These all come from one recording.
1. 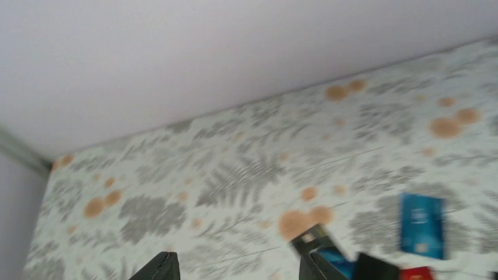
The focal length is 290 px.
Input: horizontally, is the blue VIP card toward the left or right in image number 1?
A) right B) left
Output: A)
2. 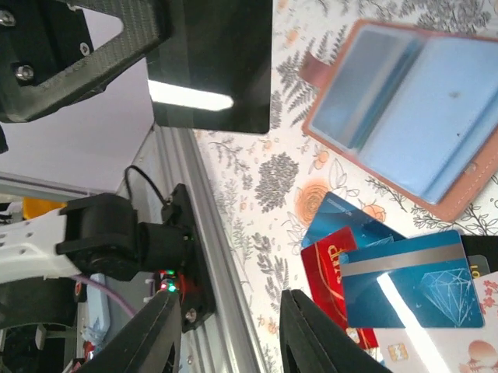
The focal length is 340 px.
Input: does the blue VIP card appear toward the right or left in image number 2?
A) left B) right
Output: B)
